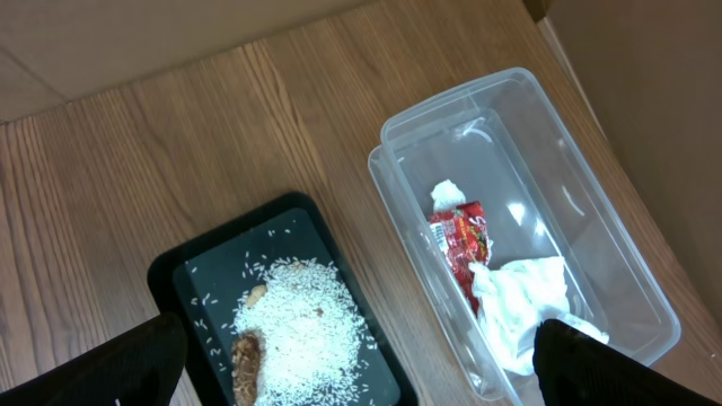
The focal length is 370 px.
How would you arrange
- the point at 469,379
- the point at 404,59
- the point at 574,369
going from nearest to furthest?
1. the point at 574,369
2. the point at 469,379
3. the point at 404,59

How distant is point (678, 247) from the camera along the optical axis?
0.479 m

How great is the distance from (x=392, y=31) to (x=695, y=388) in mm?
601

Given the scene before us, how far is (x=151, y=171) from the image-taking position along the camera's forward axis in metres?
0.418

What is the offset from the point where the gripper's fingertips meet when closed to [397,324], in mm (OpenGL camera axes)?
(41, -104, -326)

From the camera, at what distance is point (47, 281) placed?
379mm

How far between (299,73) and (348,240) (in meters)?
0.224

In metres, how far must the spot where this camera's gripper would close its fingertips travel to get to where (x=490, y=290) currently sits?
0.318

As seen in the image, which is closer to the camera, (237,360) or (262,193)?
(237,360)

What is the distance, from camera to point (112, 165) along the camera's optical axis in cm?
41.4

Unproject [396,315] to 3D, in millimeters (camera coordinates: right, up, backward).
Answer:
(39, -128, -423)

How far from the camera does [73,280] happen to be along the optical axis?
382 mm

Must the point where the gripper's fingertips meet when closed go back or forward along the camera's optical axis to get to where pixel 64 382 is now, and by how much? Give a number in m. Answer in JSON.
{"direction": "back", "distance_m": 0.036}

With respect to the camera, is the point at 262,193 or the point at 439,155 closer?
the point at 262,193

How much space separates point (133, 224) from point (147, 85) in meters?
0.171

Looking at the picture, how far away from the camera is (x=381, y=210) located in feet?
1.472

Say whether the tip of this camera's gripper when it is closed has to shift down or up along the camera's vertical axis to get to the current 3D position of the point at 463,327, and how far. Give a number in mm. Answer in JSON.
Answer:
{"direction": "down", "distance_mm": 97}

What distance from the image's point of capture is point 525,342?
0.402 metres

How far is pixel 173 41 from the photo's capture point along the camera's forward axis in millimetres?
406

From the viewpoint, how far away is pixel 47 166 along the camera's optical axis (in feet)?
1.325

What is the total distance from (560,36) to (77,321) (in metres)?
0.713

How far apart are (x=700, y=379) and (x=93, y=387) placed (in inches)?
25.14

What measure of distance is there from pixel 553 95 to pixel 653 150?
0.143m

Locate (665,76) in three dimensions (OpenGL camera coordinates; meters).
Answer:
(0.345, 0.146, -0.414)

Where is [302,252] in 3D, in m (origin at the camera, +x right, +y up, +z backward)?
(-0.069, -0.055, -0.421)

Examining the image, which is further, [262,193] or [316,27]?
[316,27]

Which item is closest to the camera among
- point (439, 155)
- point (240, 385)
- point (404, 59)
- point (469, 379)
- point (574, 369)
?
point (574, 369)
